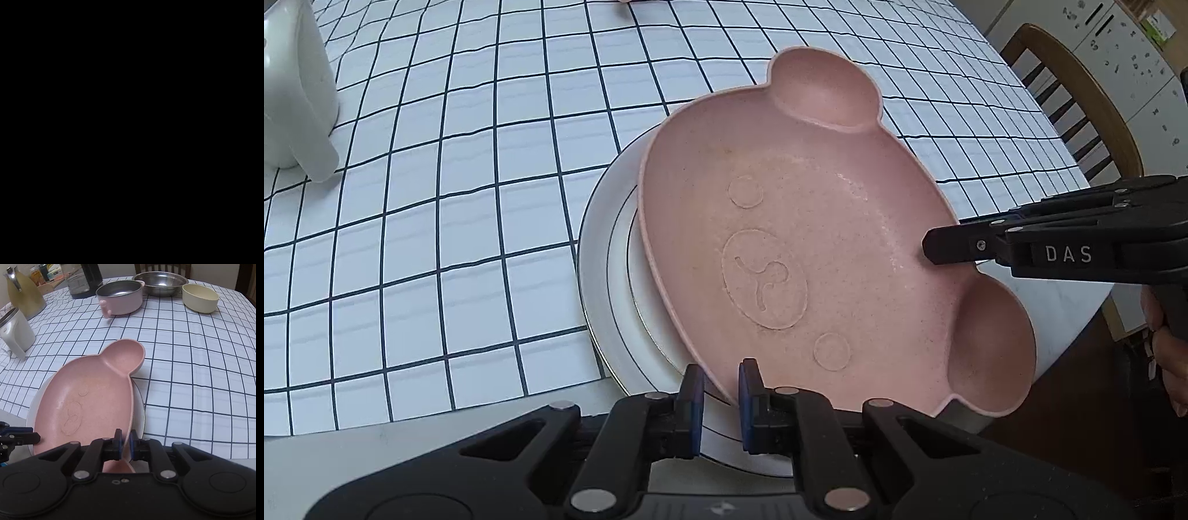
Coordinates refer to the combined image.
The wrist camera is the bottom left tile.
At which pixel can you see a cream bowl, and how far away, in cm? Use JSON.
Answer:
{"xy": [200, 298], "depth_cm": 28.3}

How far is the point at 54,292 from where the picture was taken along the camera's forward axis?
0.585m

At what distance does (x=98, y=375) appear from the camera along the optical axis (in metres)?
0.210

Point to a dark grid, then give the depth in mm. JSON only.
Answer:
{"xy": [197, 366], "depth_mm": 252}

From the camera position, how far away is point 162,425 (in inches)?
8.37

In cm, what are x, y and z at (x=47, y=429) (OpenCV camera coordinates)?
(-11.9, 5.4, 18.8)

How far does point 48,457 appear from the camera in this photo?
6.8 cm

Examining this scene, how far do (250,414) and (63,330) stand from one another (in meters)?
0.488

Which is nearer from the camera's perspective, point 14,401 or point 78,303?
point 14,401

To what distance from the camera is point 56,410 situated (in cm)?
20.4

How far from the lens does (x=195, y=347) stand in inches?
10.81

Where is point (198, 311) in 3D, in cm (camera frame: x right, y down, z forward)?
(19.4, -22.3, 32.4)

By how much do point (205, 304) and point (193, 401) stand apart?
27.2 centimetres

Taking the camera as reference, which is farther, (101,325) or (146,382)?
(101,325)

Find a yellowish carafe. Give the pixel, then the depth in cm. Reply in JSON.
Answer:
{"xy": [24, 295], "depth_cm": 38.2}

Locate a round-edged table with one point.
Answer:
[250,463]

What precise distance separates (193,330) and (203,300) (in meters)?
0.100

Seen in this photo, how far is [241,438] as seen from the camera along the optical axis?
18.0 cm

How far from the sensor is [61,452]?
0.077 meters

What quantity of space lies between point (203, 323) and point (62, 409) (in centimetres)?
37.1

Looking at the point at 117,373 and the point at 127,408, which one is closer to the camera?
the point at 127,408

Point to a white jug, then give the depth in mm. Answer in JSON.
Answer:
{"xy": [16, 332], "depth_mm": 285}

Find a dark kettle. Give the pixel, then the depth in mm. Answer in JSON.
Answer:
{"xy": [84, 280], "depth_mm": 395}
